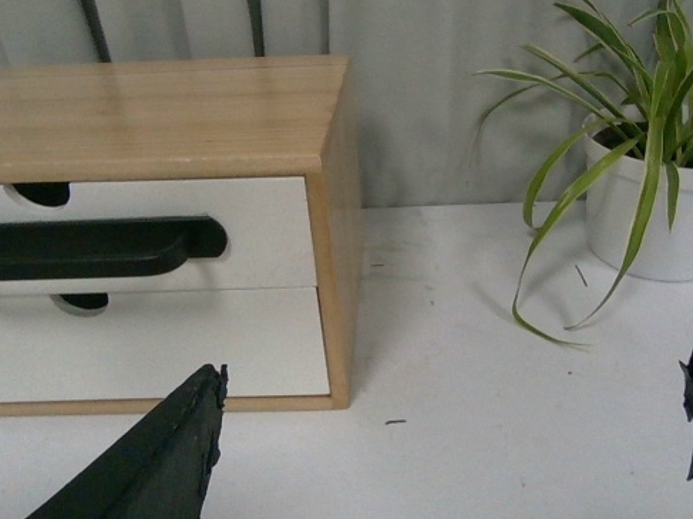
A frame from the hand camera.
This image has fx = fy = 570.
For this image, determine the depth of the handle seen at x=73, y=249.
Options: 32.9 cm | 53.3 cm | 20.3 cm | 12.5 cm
32.9 cm
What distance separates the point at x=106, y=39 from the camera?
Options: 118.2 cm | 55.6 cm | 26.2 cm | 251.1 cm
55.6 cm
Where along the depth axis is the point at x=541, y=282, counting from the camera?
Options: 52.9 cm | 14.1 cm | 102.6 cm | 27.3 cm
52.9 cm
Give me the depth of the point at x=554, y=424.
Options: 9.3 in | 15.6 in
15.6 in
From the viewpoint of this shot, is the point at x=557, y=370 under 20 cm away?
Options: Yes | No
No
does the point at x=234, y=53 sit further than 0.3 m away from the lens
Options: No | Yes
Yes
